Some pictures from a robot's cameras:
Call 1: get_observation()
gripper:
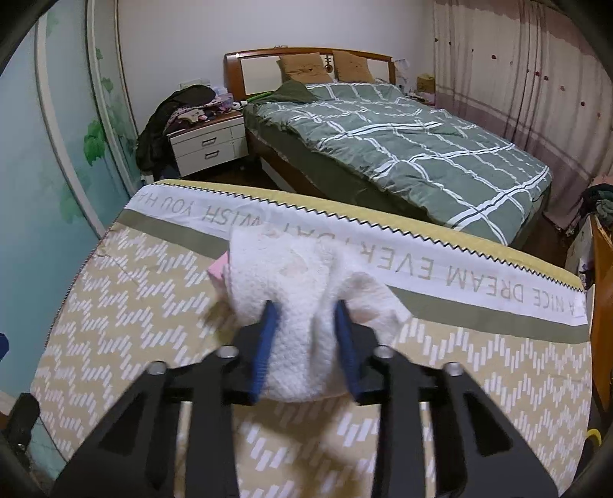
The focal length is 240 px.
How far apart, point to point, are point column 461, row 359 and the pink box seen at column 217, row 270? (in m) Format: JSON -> {"result_m": 0.194}
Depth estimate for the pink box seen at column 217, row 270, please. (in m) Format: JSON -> {"result_m": 0.151}
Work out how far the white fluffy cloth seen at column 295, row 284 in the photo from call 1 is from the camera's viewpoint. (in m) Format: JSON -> {"result_m": 0.131}
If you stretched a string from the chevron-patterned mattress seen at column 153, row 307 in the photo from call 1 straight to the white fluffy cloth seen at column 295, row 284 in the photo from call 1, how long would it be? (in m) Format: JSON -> {"result_m": 0.138}
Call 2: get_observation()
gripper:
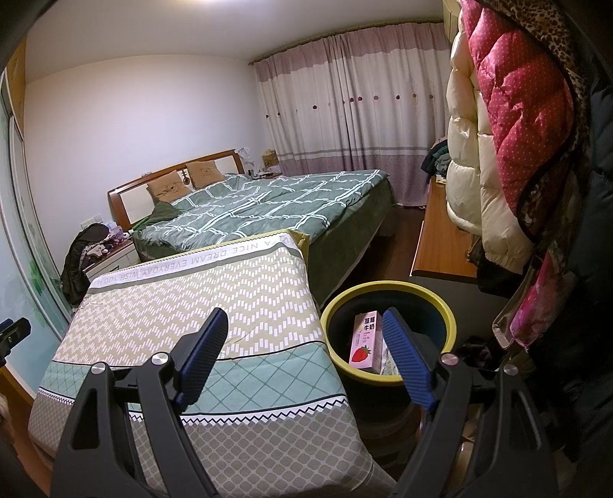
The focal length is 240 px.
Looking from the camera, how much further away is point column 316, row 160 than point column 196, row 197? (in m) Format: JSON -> {"result_m": 0.981}
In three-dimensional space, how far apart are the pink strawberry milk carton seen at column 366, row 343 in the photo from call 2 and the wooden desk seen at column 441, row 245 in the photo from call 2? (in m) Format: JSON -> {"result_m": 0.586}
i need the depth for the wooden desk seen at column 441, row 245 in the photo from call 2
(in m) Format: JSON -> {"result_m": 0.781}
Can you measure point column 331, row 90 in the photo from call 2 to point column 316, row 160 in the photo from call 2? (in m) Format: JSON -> {"result_m": 1.067}
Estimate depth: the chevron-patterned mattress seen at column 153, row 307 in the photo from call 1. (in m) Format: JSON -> {"result_m": 0.173}
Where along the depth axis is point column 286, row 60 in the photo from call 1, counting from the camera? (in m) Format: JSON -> {"result_m": 1.545}
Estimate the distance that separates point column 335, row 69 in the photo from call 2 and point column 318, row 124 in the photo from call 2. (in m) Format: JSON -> {"result_m": 0.863}
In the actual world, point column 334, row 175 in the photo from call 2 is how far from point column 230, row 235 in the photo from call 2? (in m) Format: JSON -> {"result_m": 1.442}
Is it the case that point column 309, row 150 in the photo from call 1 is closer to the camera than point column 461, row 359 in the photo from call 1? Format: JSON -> {"result": false}
